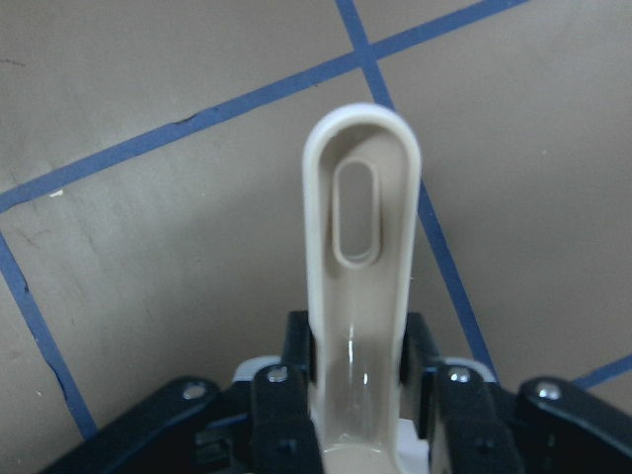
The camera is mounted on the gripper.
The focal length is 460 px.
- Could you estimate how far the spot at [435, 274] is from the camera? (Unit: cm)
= 27.5
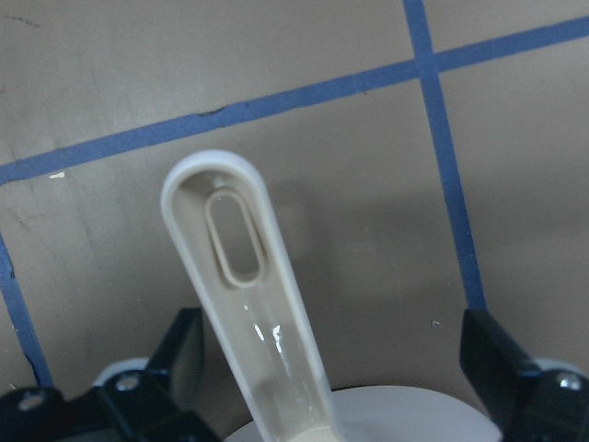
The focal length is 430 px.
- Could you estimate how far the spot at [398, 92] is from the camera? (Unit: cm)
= 21.4
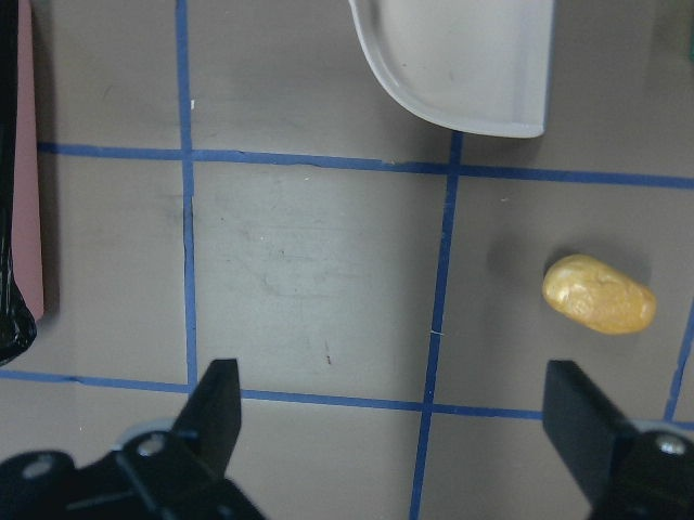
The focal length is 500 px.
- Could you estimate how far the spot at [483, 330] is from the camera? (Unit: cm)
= 47.4
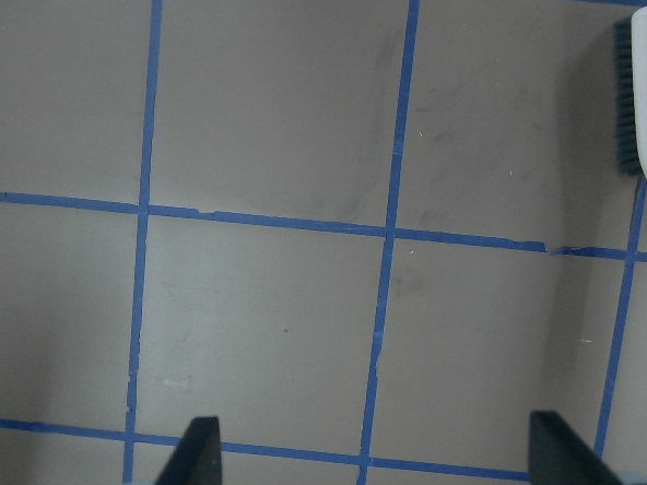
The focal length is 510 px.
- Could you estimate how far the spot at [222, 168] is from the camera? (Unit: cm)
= 49.9
